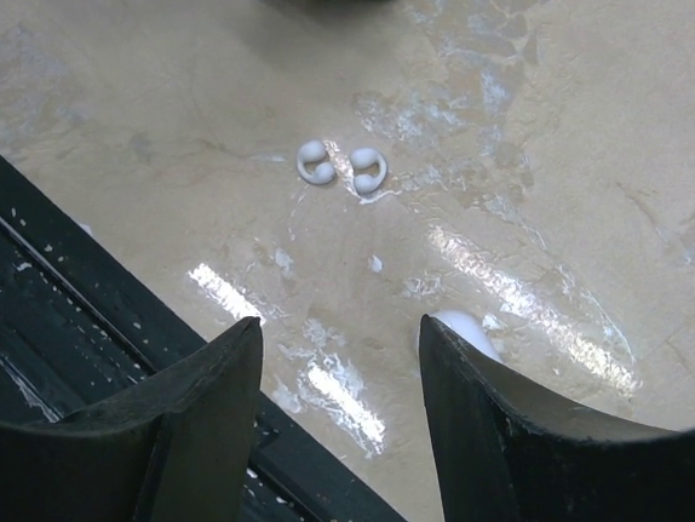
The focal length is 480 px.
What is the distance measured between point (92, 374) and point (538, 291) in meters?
0.289

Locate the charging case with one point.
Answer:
[465, 328]

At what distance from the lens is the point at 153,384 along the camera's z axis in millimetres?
91

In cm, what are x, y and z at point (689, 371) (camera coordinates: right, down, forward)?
(19.4, 6.3, 26.7)

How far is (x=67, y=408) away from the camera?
30.6 centimetres

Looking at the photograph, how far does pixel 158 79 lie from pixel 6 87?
121 millimetres

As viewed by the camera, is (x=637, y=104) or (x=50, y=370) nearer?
(x=637, y=104)

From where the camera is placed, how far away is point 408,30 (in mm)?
313

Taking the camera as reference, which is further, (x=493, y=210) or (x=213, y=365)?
(x=493, y=210)

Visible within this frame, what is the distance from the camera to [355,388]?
0.291m

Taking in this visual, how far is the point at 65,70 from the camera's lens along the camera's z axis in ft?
1.131

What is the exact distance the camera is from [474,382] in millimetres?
90

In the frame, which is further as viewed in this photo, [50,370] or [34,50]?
[34,50]

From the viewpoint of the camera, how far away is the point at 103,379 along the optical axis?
309mm

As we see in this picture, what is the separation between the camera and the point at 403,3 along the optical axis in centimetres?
31.6

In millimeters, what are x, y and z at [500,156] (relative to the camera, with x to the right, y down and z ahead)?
(95, -64, 296)

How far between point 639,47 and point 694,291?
15.1cm

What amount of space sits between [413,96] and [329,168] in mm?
72
